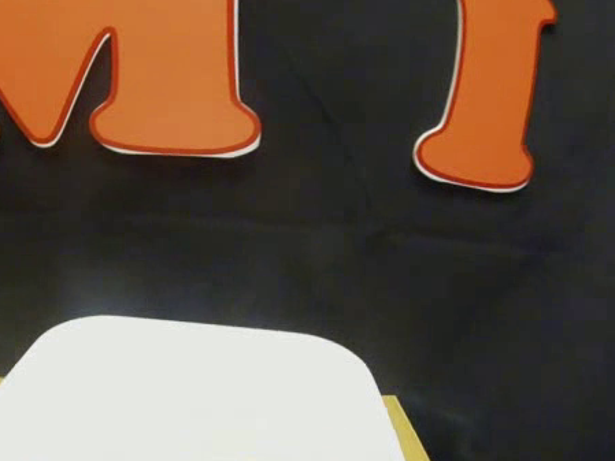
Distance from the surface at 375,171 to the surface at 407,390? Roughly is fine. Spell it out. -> Three hundred fifty-eight millimetres
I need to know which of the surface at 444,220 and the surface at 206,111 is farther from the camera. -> The surface at 444,220
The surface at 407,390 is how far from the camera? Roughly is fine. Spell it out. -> Five hundred seventy-five millimetres
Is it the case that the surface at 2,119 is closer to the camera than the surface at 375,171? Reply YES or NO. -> YES
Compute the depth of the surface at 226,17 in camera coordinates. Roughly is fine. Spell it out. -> Three hundred four millimetres
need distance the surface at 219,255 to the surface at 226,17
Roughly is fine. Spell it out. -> Two hundred forty-three millimetres
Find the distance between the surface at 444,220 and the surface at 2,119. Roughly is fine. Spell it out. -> Four hundred twenty-two millimetres
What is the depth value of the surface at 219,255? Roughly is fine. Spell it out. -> Four hundred ten millimetres
